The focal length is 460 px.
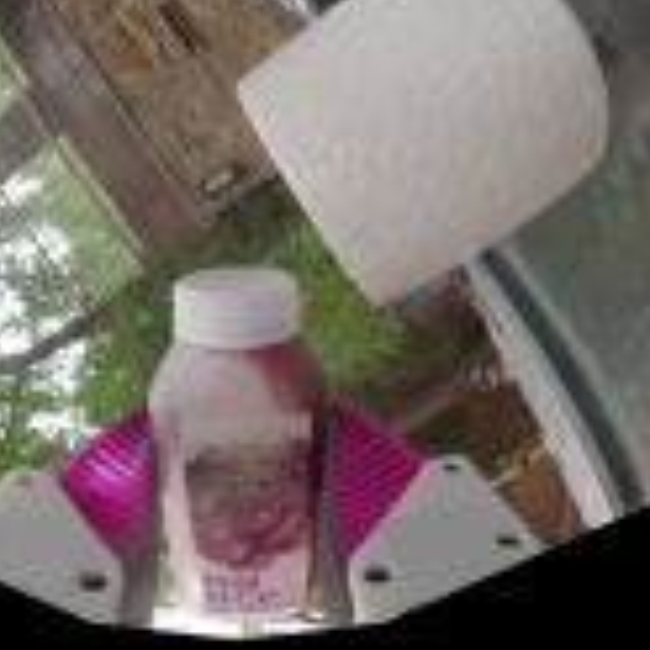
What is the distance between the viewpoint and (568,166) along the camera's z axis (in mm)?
115

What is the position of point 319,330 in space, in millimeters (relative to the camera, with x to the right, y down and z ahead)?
(-6, 7, 530)

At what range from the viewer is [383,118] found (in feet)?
0.353

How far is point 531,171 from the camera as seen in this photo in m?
0.113

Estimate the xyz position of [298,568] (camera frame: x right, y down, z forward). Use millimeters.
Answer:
(-4, 77, 129)

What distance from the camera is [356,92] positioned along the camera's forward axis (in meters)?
0.108

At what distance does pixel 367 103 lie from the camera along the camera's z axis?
10.8cm

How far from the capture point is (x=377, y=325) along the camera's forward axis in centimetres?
52.0

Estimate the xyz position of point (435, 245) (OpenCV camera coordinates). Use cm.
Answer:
(3.2, -2.1, 12.7)

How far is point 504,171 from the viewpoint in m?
0.112

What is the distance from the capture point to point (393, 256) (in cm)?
12.6

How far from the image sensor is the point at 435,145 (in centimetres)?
10.8
